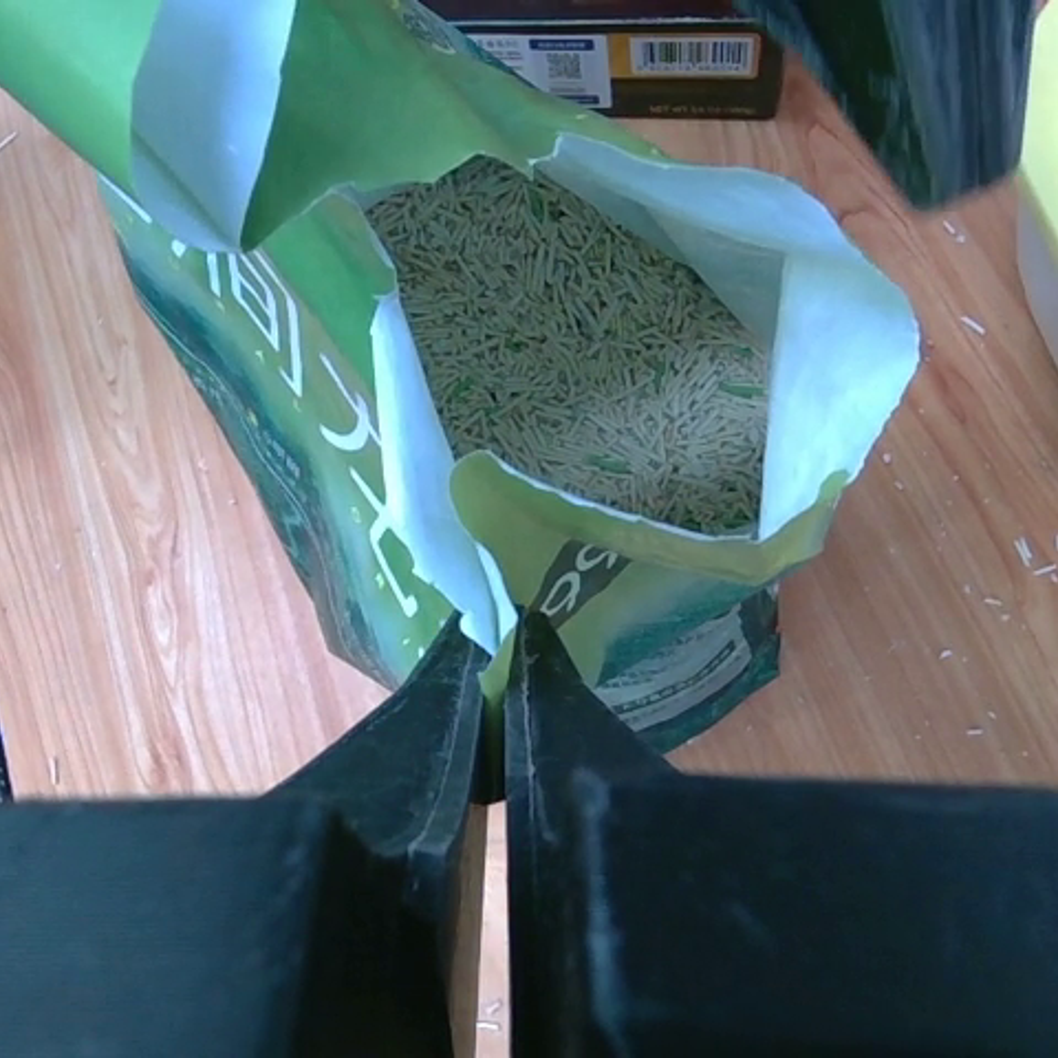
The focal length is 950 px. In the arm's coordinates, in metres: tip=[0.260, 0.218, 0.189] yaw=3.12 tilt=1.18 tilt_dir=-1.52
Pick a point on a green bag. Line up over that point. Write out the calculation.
Green bag: pixel (466, 545)
Spot straight below the gripper: (455, 638)
Error right in the image: about 0.010 m
Error up in the image: about 0.004 m
Image right, in the arm's axes = (cos(yaw), sin(yaw)) = (cos(3.12), sin(3.12)) = (-1.000, 0.022)
Image up, in the arm's axes = (-sin(yaw), cos(yaw)) = (-0.022, -1.000)
Move = error right * image right + error up * image up = 0.010 * (-1.000, 0.022) + 0.004 * (-0.022, -1.000) = (-0.010, -0.004) m
Target = tip + move = (0.260, 0.218) + (-0.010, -0.004) = (0.250, 0.214) m
Distance to move = sqrt((-0.010)^2 + (-0.004)^2) = 0.011 m
Lined up before the move (within 0.02 m)? 0.011 < 0.02, so yes
